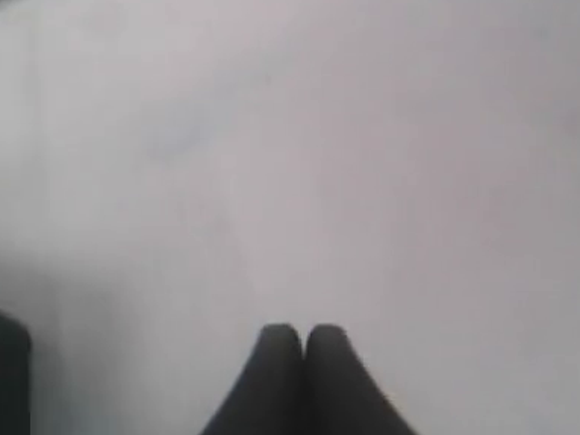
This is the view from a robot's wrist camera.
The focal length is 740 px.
(1) Tell me the distance between the point at (459, 320) and the point at (243, 334).
(a) 55mm
(b) 179mm
(c) 99mm
Solution: (c) 99mm
(2) Tell me the distance between the point at (185, 165) and the point at (538, 226).
(a) 201mm
(b) 43mm
(c) 93mm
Solution: (a) 201mm
(3) Tell me the distance between the point at (233, 173) and the point at (176, 400).
(a) 242mm
(b) 131mm
Solution: (b) 131mm
(4) Less than 220mm from the camera: is that where the point at (243, 334) is?
(a) Yes
(b) No
Solution: (b) No
(5) Who's closer to the camera, the point at (529, 284) or the point at (185, 165)?
(a) the point at (529, 284)
(b) the point at (185, 165)
Solution: (a) the point at (529, 284)
